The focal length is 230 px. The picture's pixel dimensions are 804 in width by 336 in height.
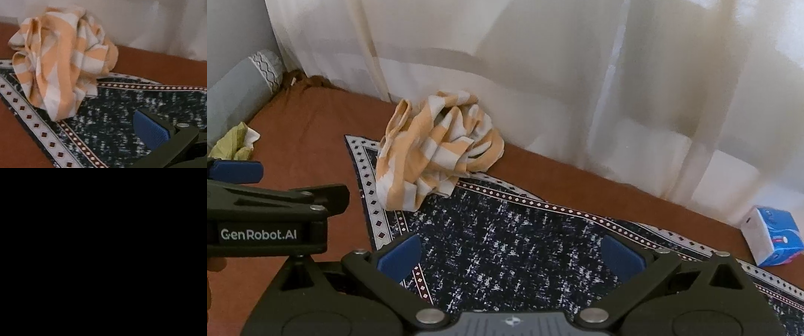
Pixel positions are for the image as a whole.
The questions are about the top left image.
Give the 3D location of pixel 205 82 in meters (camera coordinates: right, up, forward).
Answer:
(0.221, -0.002, 0.464)

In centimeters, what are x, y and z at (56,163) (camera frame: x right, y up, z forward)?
(-6.2, -11.3, 30.6)

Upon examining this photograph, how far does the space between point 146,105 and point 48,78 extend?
0.563ft

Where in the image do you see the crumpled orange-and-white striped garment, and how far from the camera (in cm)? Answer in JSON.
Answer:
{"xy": [64, 60], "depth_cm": 33.9}

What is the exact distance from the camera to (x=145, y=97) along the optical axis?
0.40 metres

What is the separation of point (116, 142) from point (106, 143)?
0.02 meters

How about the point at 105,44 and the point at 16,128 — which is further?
the point at 105,44

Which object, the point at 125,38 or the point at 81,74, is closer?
the point at 81,74

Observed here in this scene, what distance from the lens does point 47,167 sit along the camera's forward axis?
11.80 inches

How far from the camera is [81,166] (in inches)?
12.10

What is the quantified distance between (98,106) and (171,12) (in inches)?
9.28

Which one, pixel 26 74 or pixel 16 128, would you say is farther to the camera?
pixel 26 74

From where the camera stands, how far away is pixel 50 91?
1.083ft

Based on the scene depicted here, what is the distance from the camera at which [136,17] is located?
455 mm

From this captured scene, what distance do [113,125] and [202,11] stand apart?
28.8 centimetres

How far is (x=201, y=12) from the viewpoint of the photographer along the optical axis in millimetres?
424

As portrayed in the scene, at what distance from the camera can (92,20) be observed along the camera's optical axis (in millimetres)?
468

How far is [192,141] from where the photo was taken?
89mm
